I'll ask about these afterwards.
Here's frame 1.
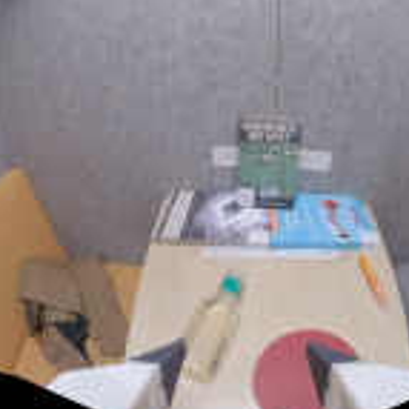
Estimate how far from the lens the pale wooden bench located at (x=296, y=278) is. 448 mm
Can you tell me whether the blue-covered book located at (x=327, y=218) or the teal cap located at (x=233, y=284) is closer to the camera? the teal cap
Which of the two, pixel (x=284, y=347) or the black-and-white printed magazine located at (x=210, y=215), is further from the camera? the black-and-white printed magazine located at (x=210, y=215)
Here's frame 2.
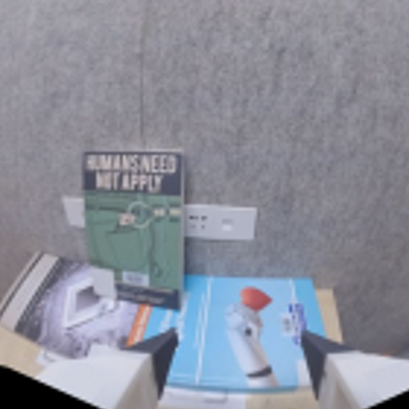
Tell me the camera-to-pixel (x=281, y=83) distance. 253 mm
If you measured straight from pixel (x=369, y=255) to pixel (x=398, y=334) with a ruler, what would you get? 356 mm
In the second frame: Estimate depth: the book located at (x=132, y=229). 316 mm
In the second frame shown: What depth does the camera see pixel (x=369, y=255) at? 341 mm
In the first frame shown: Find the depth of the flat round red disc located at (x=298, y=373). 295 mm
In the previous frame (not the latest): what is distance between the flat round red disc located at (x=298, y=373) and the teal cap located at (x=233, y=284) 192 mm
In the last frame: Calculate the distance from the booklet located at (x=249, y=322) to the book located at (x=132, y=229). 194 mm
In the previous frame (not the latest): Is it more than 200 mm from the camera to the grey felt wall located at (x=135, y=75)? yep
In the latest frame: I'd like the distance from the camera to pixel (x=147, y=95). 280 mm
